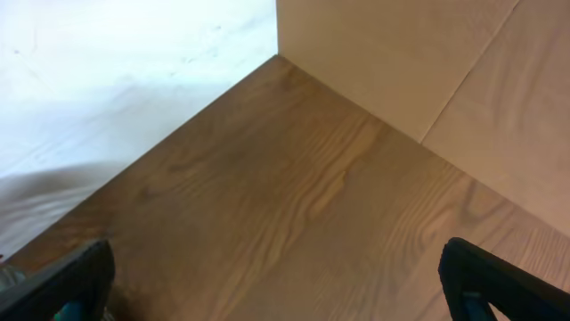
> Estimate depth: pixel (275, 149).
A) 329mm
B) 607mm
B) 607mm
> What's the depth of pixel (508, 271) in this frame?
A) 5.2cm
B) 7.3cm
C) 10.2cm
B) 7.3cm
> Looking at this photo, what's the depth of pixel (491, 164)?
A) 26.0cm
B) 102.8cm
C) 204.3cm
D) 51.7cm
D) 51.7cm
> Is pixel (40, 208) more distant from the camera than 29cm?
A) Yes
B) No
A) Yes
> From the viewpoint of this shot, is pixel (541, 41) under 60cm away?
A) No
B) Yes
B) Yes
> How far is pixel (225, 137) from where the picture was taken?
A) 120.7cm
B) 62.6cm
B) 62.6cm
